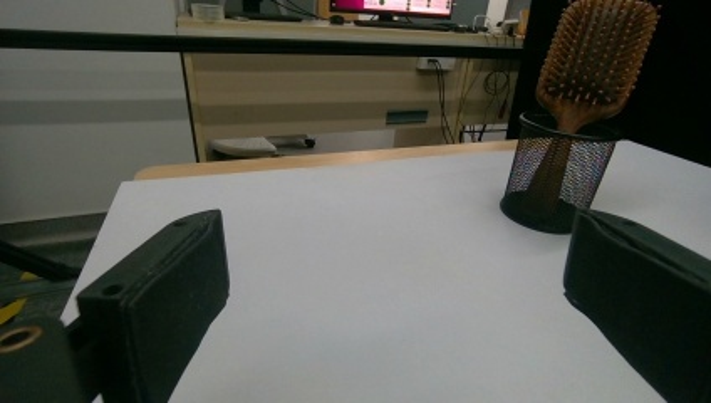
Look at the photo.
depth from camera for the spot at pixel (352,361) 8.3 inches
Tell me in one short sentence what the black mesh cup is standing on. The black mesh cup is standing on a white tabletop.
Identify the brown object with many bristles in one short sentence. It is a paddle hairbrush.
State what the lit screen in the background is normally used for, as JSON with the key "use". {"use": "displaying images and information from a computer"}
